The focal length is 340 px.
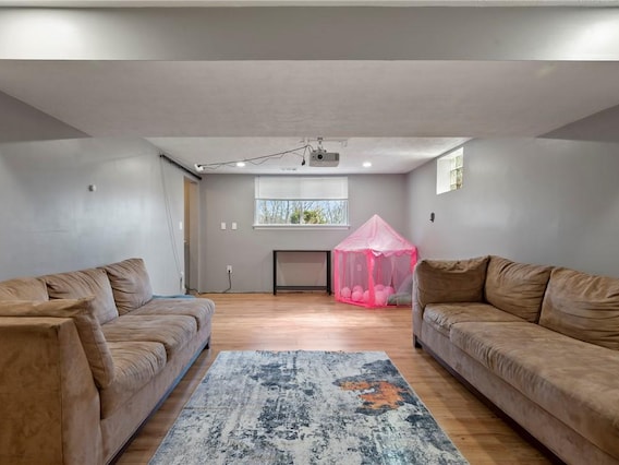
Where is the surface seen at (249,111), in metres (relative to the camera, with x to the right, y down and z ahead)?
(-0.42, -0.83, 2.36)

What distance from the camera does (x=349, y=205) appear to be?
643 cm

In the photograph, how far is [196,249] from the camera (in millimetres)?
6110

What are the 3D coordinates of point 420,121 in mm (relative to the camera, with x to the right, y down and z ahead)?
(834, -838, 2638)

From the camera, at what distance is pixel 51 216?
2.37 m

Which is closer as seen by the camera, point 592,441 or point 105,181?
point 592,441

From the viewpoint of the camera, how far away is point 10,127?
6.60 feet

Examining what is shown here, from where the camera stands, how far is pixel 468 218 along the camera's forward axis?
4.17 meters

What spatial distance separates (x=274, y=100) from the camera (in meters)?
2.19

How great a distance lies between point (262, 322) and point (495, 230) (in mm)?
2824

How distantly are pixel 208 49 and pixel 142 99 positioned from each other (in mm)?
720

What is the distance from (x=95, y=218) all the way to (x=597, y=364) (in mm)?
3593

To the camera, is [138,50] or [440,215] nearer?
[138,50]

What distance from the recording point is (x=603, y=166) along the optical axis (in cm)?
244

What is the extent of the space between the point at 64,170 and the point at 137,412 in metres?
1.87

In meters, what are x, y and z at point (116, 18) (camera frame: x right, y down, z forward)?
(-0.97, -1.07, 1.68)

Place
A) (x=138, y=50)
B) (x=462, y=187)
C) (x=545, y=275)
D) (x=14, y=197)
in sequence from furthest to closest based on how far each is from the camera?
(x=462, y=187) → (x=545, y=275) → (x=14, y=197) → (x=138, y=50)

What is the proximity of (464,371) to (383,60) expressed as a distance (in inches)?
81.4

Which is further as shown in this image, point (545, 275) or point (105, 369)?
point (545, 275)

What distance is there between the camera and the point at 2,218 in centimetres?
194

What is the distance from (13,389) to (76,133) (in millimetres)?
2153

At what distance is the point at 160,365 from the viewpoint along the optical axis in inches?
77.3

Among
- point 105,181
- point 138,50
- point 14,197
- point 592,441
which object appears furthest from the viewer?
point 105,181
